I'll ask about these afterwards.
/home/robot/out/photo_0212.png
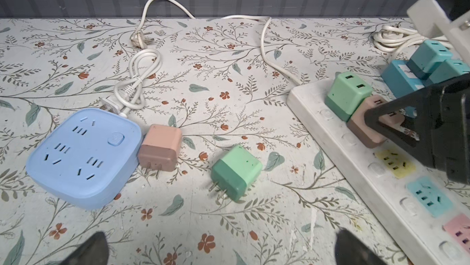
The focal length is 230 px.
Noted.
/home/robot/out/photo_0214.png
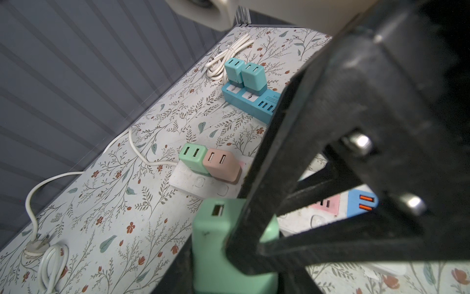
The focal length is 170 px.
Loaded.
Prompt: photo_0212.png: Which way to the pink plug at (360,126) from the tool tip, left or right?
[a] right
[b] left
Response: [a] right

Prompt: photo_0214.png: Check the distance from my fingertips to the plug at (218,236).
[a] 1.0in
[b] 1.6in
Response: [a] 1.0in

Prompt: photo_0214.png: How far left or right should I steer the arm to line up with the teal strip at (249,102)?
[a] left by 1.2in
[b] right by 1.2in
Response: [b] right by 1.2in

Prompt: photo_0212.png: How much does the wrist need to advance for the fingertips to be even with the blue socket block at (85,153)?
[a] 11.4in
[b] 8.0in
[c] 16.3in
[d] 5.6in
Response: [d] 5.6in

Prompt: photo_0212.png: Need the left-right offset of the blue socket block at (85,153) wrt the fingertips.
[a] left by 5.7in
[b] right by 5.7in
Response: [a] left by 5.7in

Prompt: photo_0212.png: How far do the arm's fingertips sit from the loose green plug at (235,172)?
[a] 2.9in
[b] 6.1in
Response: [b] 6.1in

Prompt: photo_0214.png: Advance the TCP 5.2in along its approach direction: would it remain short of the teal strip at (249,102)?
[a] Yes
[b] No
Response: [a] Yes

